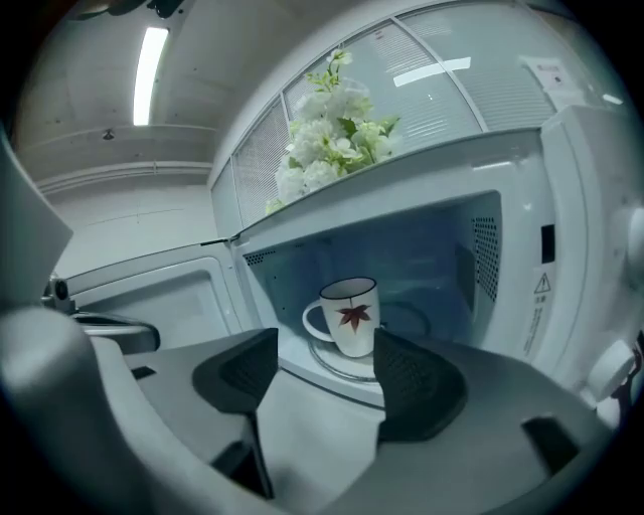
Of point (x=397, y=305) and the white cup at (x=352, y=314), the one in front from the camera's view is the white cup at (x=352, y=314).
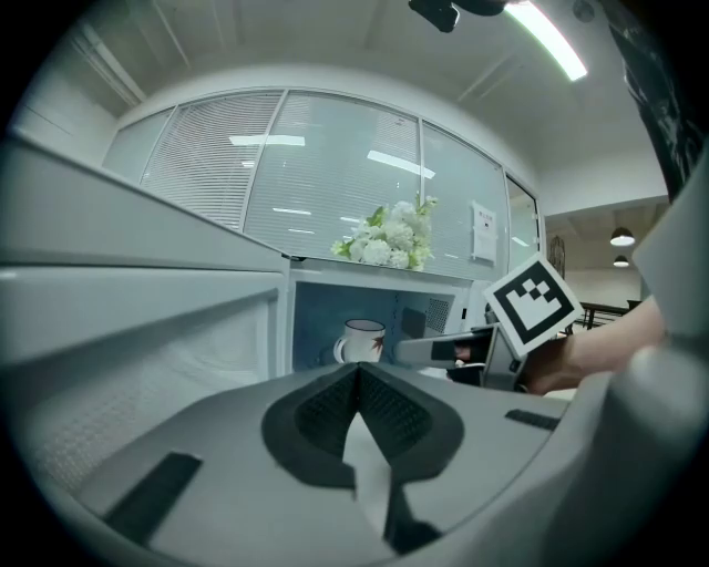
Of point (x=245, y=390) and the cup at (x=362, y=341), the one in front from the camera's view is point (x=245, y=390).
